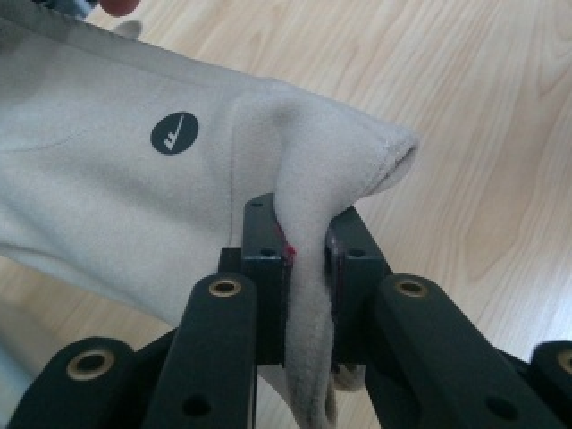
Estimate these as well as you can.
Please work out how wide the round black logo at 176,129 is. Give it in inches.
0.7 in
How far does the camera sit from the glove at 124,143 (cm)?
14.0 cm
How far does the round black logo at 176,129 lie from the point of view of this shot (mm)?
138 mm
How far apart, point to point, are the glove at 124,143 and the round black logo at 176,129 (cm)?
2.0 cm
